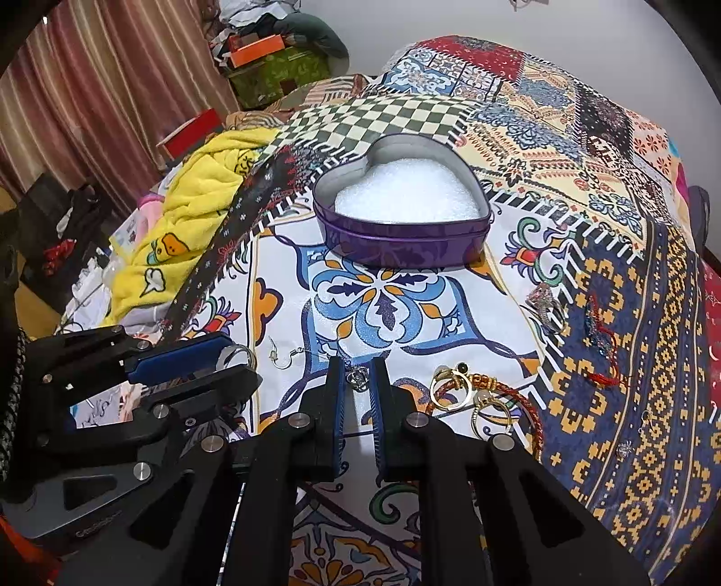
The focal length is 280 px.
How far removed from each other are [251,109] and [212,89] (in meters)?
0.30

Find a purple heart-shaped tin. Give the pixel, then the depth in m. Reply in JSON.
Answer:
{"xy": [402, 212], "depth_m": 0.148}

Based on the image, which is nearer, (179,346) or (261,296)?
(179,346)

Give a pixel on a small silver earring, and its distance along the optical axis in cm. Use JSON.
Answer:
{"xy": [358, 377], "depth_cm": 12.4}

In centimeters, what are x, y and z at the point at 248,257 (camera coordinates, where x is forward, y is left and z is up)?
(17.4, 6.8, 2.7)

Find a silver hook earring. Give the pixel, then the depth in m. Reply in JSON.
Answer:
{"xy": [282, 367], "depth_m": 0.127}

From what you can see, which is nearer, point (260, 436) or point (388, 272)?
point (260, 436)

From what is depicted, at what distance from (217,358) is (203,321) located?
0.130ft

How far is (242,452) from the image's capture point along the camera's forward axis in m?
0.07

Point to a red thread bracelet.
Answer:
[602,347]

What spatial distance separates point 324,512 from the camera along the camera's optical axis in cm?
8.8

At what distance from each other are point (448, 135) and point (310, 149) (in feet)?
0.41

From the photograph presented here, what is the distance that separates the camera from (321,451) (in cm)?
7.0

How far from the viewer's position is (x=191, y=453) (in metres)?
0.06

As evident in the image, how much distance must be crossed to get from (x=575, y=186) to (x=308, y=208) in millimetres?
201

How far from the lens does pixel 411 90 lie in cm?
37.7

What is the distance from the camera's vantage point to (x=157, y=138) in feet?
3.78

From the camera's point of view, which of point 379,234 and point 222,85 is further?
point 222,85

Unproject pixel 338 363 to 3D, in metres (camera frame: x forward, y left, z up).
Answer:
(0.113, 0.005, -0.027)

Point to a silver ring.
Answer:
(546, 303)

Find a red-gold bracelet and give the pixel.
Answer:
(518, 397)

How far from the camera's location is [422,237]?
5.23 inches

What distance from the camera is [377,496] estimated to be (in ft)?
0.31
